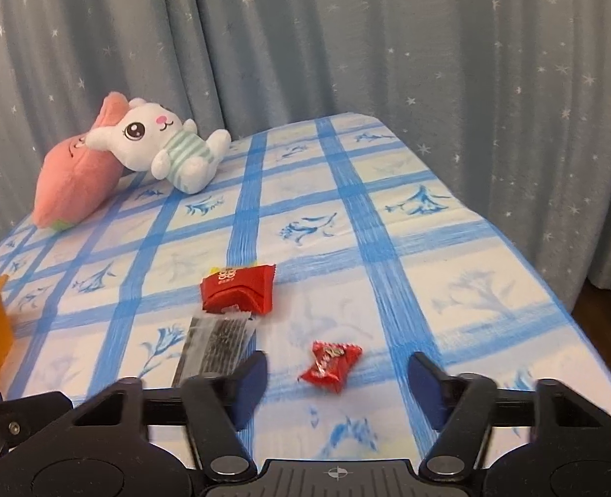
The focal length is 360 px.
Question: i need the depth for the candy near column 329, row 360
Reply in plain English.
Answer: The camera is separated from the candy near column 329, row 360 by 0.203m.

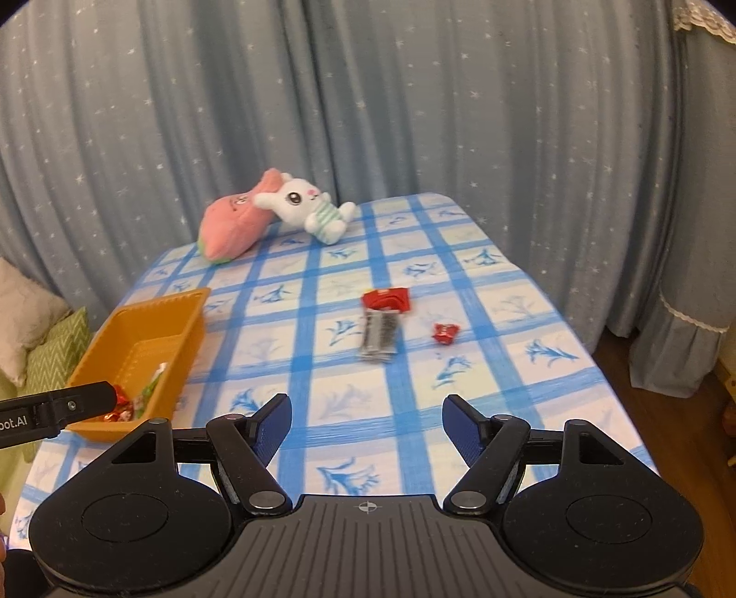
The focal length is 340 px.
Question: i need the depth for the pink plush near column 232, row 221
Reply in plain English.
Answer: The camera is separated from the pink plush near column 232, row 221 by 0.635m.

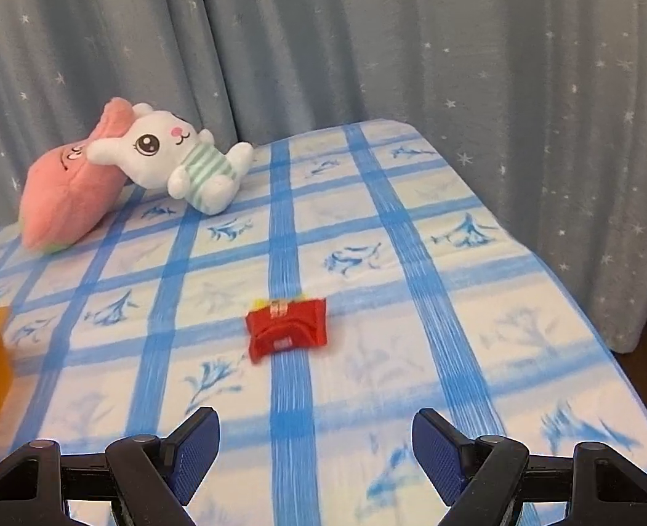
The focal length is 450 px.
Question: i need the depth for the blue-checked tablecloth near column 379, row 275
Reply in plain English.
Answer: The camera is separated from the blue-checked tablecloth near column 379, row 275 by 0.393m.

